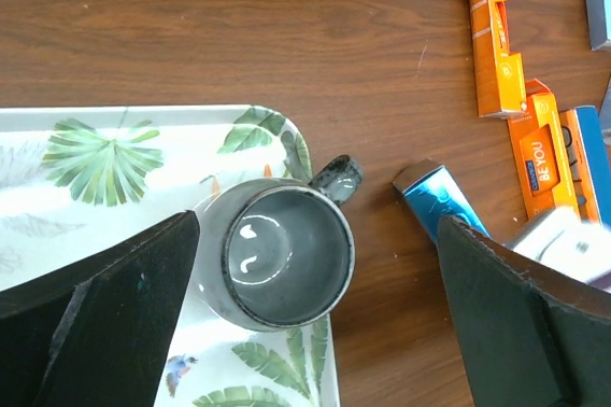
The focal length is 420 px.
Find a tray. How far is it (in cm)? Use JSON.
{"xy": [72, 170], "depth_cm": 27.1}
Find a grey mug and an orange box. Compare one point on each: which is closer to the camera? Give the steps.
Grey mug: pixel (273, 266), depth: about 31.1 cm
Orange box: pixel (500, 88), depth: about 41.1 cm
Depths: 31.1 < 41.1
Closer: grey mug
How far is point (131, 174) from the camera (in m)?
0.286
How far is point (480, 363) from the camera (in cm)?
10.2
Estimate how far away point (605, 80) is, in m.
0.540
